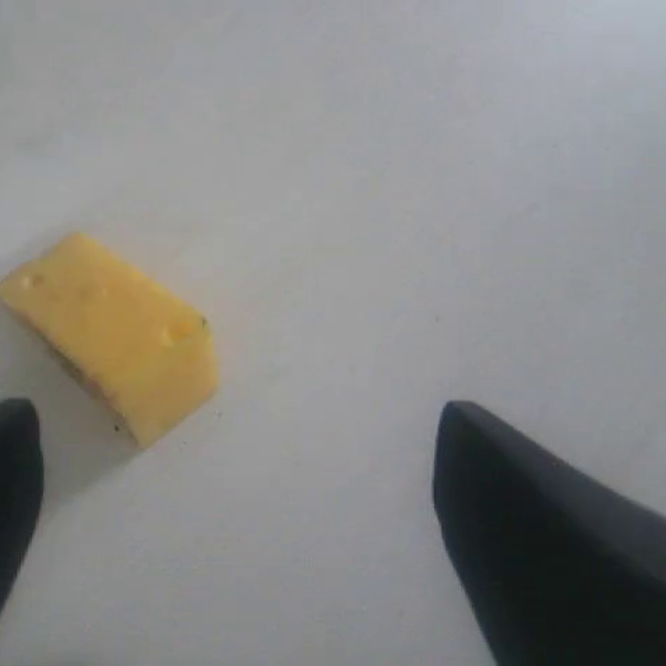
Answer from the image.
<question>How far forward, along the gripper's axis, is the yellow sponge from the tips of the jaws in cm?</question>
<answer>6.8 centimeters.</answer>
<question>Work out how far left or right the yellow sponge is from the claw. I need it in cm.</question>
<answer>Roughly 4.0 centimeters left.</answer>
